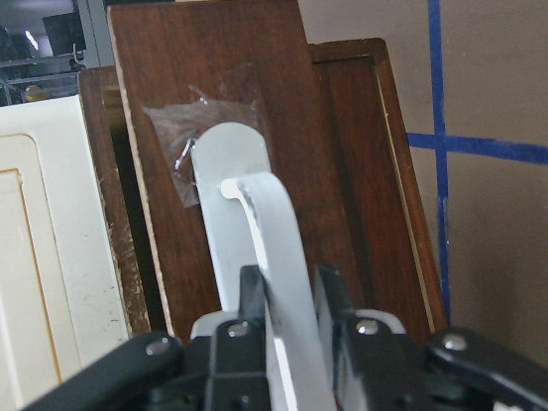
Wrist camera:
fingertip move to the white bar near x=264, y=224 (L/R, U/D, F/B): 0.9 cm to the left, 2.4 cm up, 0.7 cm back.
